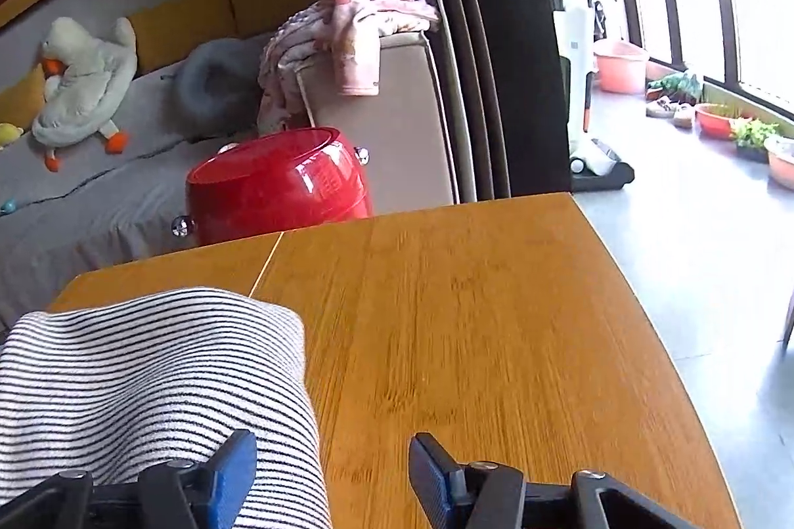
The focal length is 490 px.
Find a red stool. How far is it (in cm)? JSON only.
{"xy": [300, 178], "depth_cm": 59.0}
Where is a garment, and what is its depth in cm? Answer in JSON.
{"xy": [348, 23], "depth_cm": 70.1}
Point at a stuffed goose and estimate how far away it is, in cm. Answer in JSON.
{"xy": [88, 71], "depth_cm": 145.1}
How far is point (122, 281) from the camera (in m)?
0.476
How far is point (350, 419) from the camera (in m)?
0.247
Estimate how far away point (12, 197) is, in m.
1.677
